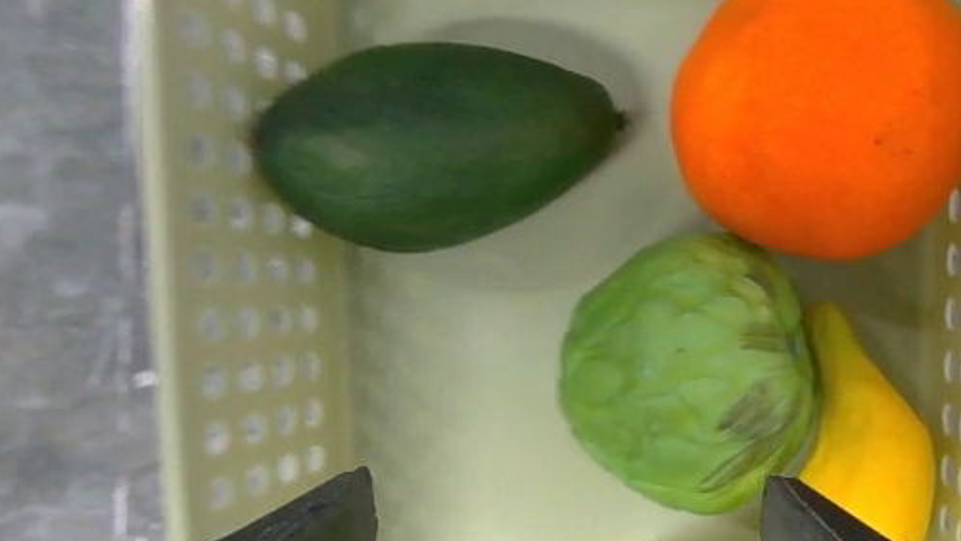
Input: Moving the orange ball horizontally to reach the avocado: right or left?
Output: left
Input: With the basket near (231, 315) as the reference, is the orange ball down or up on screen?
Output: up
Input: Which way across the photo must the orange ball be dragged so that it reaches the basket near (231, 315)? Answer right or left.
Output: left
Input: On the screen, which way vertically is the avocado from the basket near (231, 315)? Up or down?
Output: up
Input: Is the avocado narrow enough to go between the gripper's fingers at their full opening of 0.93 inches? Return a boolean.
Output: False
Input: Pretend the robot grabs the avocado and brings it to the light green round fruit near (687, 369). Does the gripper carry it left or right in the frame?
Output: right
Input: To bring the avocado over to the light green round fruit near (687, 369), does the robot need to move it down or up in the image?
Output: down
